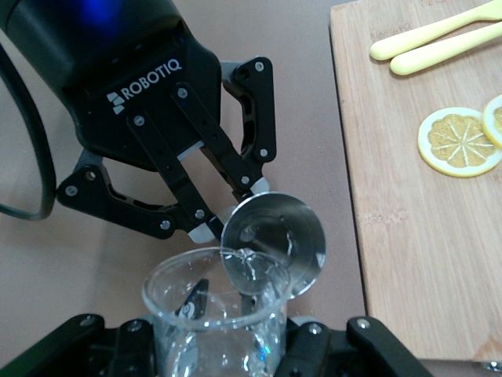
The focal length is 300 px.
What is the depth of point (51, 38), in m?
0.12
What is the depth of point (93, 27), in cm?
12.0
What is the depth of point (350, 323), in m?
0.10
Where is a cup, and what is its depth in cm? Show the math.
Location: (220, 321)
Endpoints: (151, 312), (285, 312)
Apparent span = 285 − 151 = 134 px
Actual span ≈ 4.9 cm
Depth = focal length × actual span / apparent span = 300 × 4.9 / 134 = 11.0 cm
